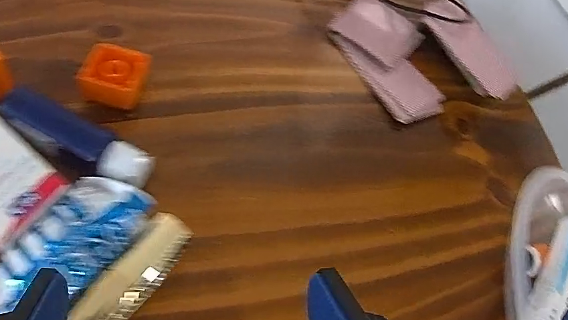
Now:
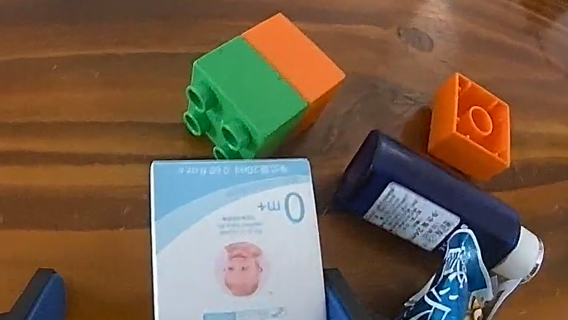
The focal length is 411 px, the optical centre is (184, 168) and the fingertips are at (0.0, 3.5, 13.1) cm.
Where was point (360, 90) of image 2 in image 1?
[48, 68]
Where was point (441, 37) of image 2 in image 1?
[132, 25]
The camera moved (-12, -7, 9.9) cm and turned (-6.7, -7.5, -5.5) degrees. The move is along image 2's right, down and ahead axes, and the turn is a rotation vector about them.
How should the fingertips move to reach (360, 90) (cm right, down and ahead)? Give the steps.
Match in image 1: (48, 68)
Lens distortion: too large to triangulate
Depth ≈ 15.6 cm
Right of the camera ≈ 7.2 cm
Down from the camera ≈ -3.2 cm
From the fingertips = (right, down, depth) − fingertips = (7.2, -3.2, 15.6) − (0.0, 3.5, 13.1) = (7.2, -6.7, 2.5) cm
If I closed now, would that point be between the fingertips? no
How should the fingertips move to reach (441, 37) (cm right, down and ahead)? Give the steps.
Match in image 1: (132, 25)
Lens distortion: too large to triangulate
Depth ≈ 17.3 cm
Right of the camera ≈ 13.2 cm
Down from the camera ≈ -6.7 cm
From the fingertips = (right, down, depth) − fingertips = (13.2, -6.7, 17.3) − (0.0, 3.5, 13.1) = (13.2, -10.2, 4.2) cm
If I closed now, would that point be between the fingertips? no
